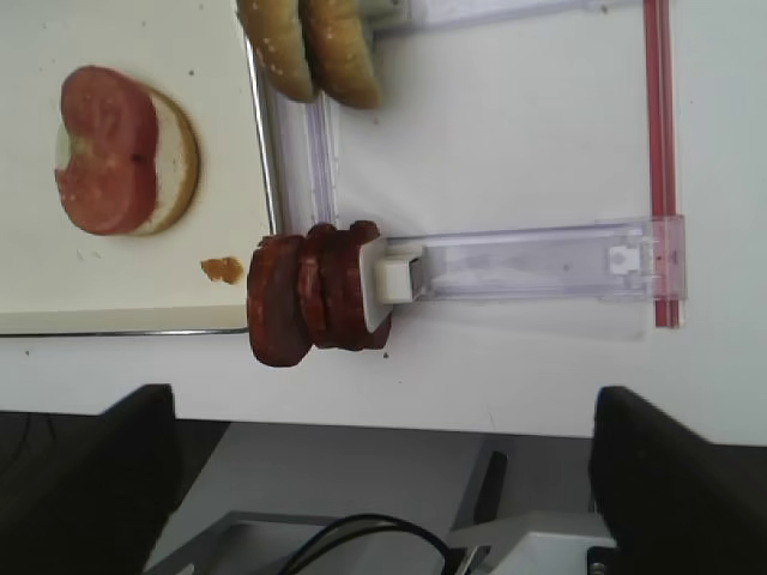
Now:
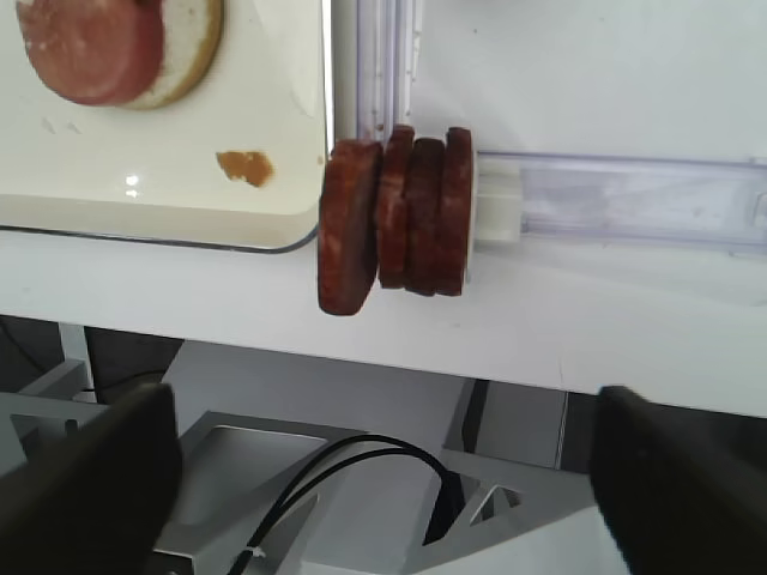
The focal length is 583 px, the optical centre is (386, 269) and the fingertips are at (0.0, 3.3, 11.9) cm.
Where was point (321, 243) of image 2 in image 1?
[249, 307]
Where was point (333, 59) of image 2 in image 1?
[275, 183]
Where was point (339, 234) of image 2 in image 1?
[261, 299]
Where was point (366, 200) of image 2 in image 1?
[288, 276]
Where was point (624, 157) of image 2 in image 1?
[501, 230]
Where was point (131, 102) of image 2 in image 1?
[135, 230]
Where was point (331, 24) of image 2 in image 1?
[269, 159]
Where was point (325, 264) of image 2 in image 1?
[253, 322]
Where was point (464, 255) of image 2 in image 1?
[363, 311]
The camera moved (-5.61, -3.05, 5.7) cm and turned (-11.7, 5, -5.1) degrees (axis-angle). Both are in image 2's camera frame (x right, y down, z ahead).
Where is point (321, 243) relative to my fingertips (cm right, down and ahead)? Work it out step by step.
Match in image 1: (249, 307)
Lens distortion: small
Corrected for the turn = (249, 307) rotated by (11.7, -5, 5.1) degrees = (195, 172)
Parallax in x = 195 - 321 = -126 px
Pixels from centre = 195 - 386 = -191 px
Depth = (focal length * move right - pixels from centre * move ahead) / parallax = (583 * (-5.61) - (-191) * 5.7) / (-126) = (-3270.63 - (-1088.7)) / (-126) = -2181.93 / (-126) = 17.3 cm
Right of the camera = (x - centre x) * depth / focal length = (321 - 386) * 17.3 / 583 = -1.9 cm
Down from the camera = (y - centre y) * depth / focal length = (243 - 269) * 17.3 / 583 = -0.8 cm
From the fingertips = (right, down, depth) - fingertips = (-1.9, -0.8, 17.3) - (0.0, 3.3, 11.9) = (-1.9, -4.1, 5.4) cm
Would the fingertips close on that exact spot? no
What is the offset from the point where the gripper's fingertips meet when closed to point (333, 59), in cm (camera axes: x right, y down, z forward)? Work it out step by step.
Match in image 1: (275, 183)
Lens distortion: small
Corrected for the turn = (275, 183) rotated by (11.7, -5, 5.1) degrees = (228, 40)
Parallax in x = 228 - 333 = -105 px
Pixels from centre = 228 - 386 = -158 px
Depth = (focal length * move right - pixels from centre * move ahead) / parallax = (583 * (-5.61) - (-158) * 5.7) / (-105) = (-3270.63 - (-900.6)) / (-105) = -2370.03 / (-105) = 22.6 cm
Right of the camera = (x - centre x) * depth / focal length = (333 - 386) * 22.6 / 583 = -2.1 cm
Down from the camera = (y - centre y) * depth / focal length = (59 - 269) * 22.6 / 583 = -8.1 cm
From the fingertips = (right, down, depth) - fingertips = (-2.1, -8.1, 22.6) - (0.0, 3.3, 11.9) = (-2.1, -11.4, 10.7) cm
Would the fingertips close on that exact spot? no
